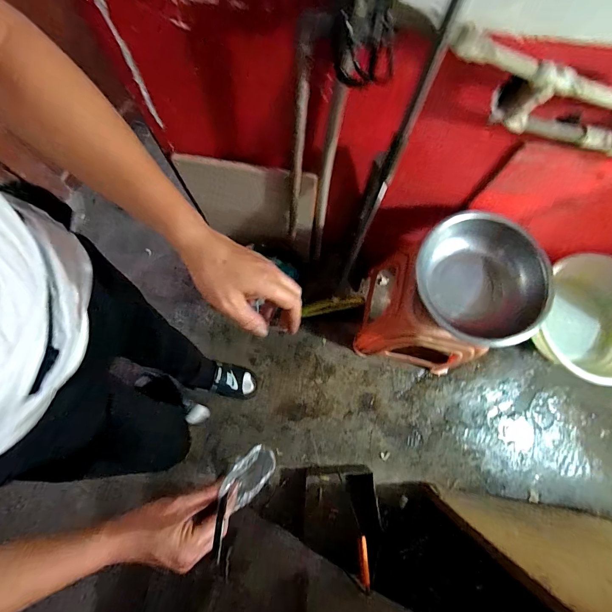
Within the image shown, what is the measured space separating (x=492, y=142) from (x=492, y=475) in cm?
113.5

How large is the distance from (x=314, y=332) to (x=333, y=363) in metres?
0.14

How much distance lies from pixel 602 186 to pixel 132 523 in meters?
1.10

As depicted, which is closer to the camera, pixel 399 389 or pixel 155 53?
pixel 155 53

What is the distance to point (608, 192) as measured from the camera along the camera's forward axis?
797mm

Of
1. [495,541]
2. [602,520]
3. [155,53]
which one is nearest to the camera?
[155,53]

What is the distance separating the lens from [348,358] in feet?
4.33

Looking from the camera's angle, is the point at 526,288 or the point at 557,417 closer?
the point at 526,288

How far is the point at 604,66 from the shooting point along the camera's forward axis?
515 mm

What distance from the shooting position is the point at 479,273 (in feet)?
2.97

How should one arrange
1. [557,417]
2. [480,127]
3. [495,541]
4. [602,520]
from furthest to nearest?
1. [557,417]
2. [602,520]
3. [495,541]
4. [480,127]

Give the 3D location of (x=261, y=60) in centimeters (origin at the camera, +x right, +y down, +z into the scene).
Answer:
(-7.4, -41.0, 56.3)

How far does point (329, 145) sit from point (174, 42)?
32.7 centimetres

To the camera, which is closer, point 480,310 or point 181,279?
point 480,310

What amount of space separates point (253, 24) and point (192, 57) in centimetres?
13.1

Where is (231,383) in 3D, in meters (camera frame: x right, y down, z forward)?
(-0.269, 0.281, 1.215)

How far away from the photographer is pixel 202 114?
683 millimetres

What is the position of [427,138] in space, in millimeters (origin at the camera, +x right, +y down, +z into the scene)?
(254, -351, 704)

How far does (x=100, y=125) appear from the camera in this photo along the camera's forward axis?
0.982 feet

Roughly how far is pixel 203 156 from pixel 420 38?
0.51m

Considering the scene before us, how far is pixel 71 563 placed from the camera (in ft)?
1.13

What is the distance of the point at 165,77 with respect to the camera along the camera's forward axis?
60.6 cm

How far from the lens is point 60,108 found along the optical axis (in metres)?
0.29
